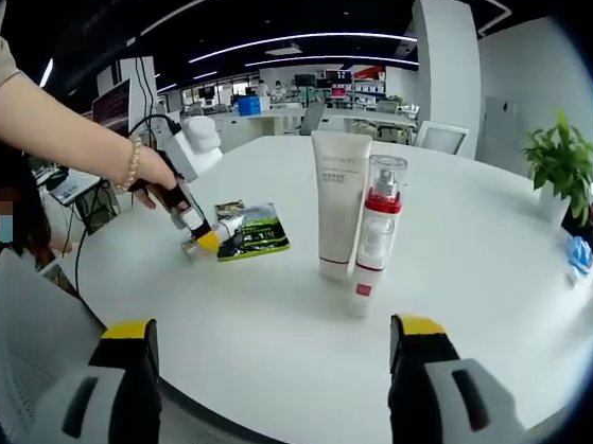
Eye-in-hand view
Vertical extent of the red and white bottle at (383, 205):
16 cm
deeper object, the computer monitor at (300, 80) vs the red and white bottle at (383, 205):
the computer monitor
